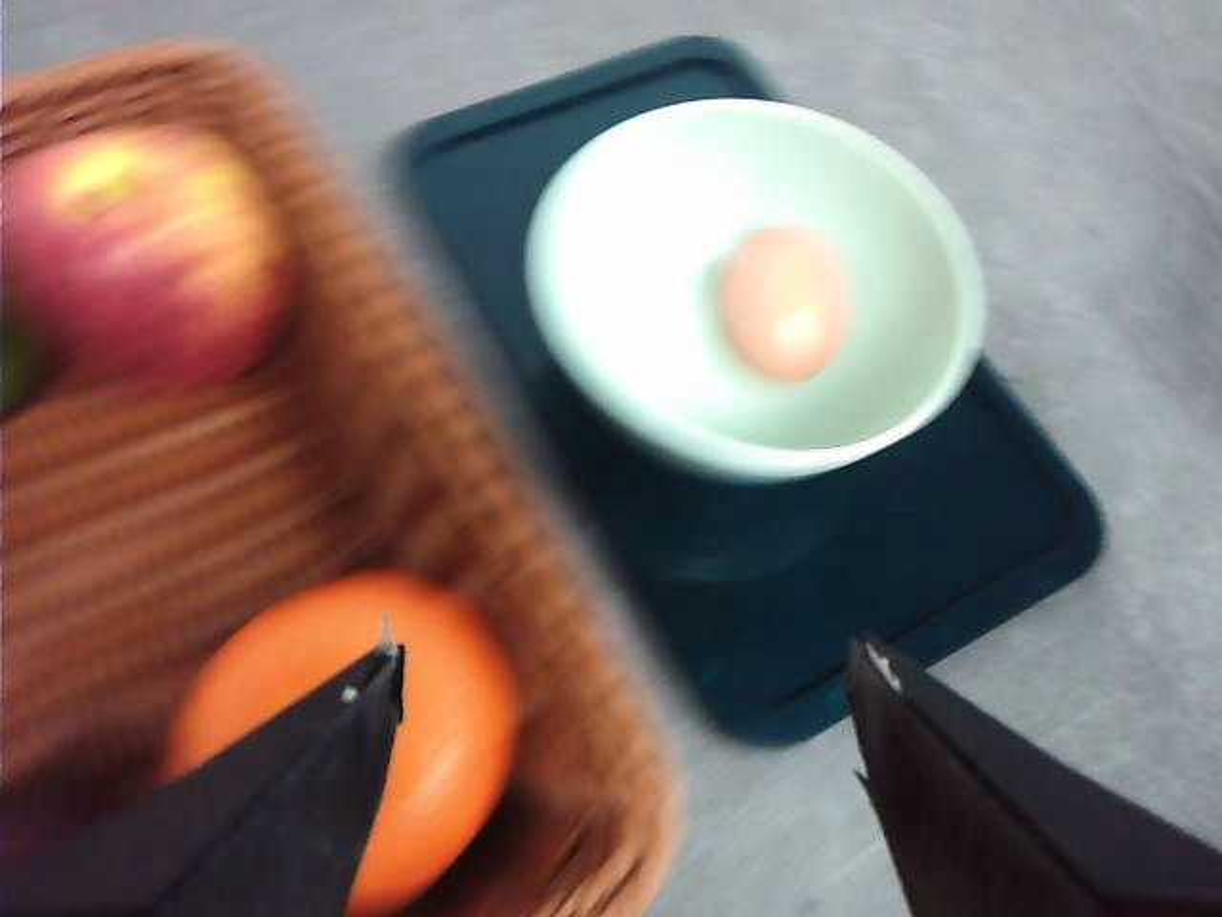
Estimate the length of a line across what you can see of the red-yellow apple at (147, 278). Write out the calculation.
Actual size ≈ 7.3 cm
Opposite edges: (140, 129), (153, 381)
Size in the image = √((153 - 140)² + (381 - 129)²) = 252 px
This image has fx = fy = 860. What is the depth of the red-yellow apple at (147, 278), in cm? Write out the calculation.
Depth = focal length × actual size / size in the image = 860 × 7.3 / 252 = 24.9 cm
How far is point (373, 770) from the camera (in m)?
0.111
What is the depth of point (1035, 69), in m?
0.414
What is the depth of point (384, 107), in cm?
35.9
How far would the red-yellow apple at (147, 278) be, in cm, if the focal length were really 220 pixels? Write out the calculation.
Depth = focal length × actual size / size in the image = 220 × 7.3 / 252 = 6.4 cm
